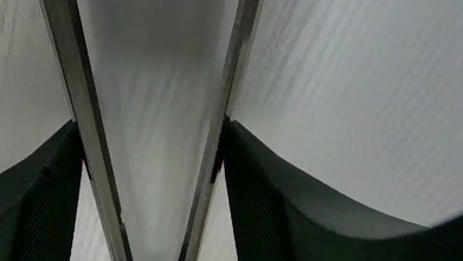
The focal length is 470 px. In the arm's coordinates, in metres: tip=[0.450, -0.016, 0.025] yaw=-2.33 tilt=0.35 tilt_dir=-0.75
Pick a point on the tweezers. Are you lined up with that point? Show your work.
Tweezers: at (58, 27)
Spot straight below the gripper: (153, 119)
Error right in the image ≈ -0.027 m
Error up in the image ≈ 0.035 m
Image right, in the arm's axes = (cos(yaw), sin(yaw)) = (cos(-2.33), sin(-2.33)) = (-0.688, -0.725)
Image up, in the arm's axes = (-sin(yaw), cos(yaw)) = (0.725, -0.688)
Move = error right * image right + error up * image up = -0.027 * (-0.688, -0.725) + 0.035 * (0.725, -0.688) = (0.044, -0.005) m
Target = tip + move = (0.450, -0.016) + (0.044, -0.005) = (0.494, -0.021) m
Length of the move = sqrt(0.044^2 + (-0.005)^2) = 0.044 m
Lined up (within 0.02 m)? 0.044 >= 0.02, so no
